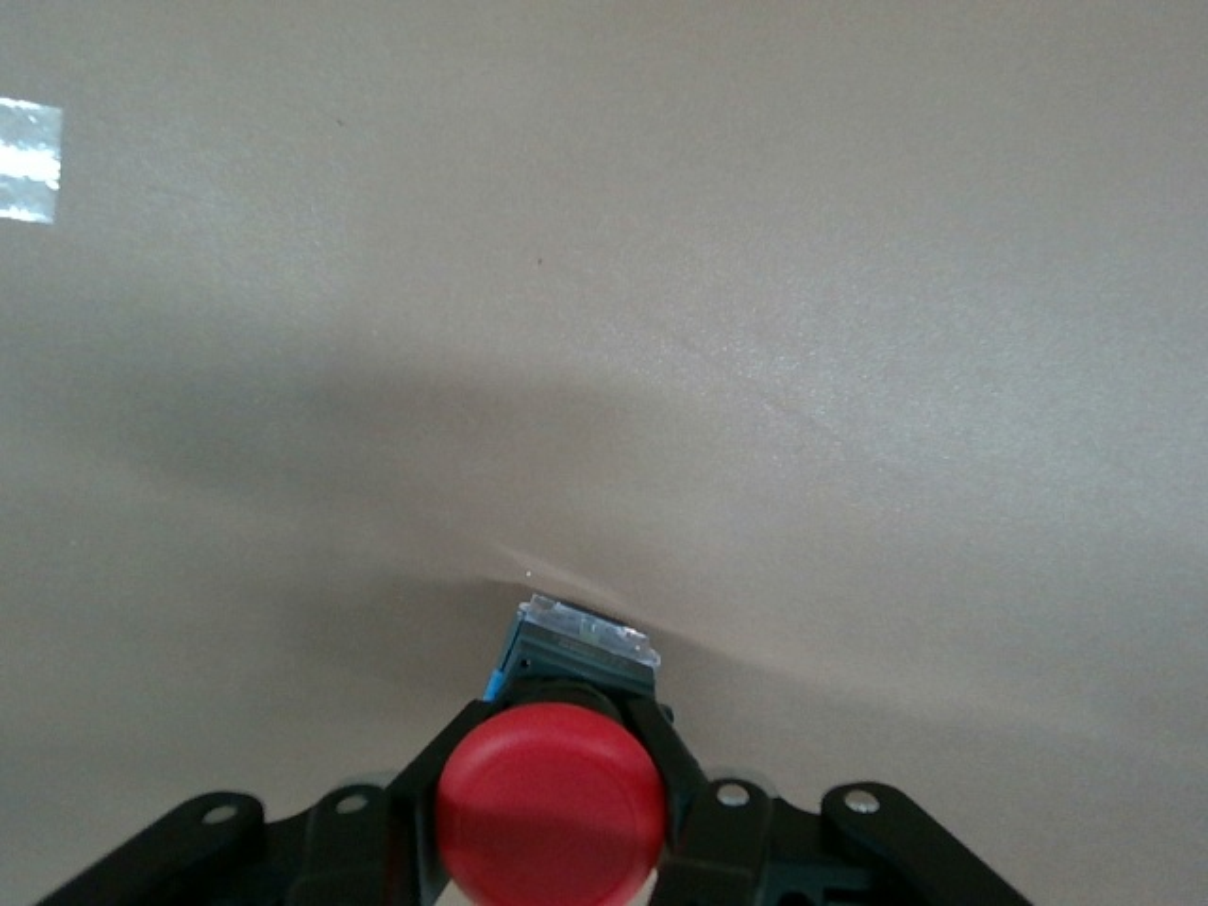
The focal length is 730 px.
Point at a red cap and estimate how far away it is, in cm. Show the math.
Location: (552, 812)
Opposite edges: (436, 804), (663, 804)
Size in pixels = 663 − 436 = 227 px
Actual size ≈ 3.8 cm
Depth = focal length × actual size ÷ size in pixels = 730 × 3.8 ÷ 227 = 12.2 cm
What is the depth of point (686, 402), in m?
0.199
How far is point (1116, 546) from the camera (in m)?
0.204
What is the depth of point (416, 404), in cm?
19.8
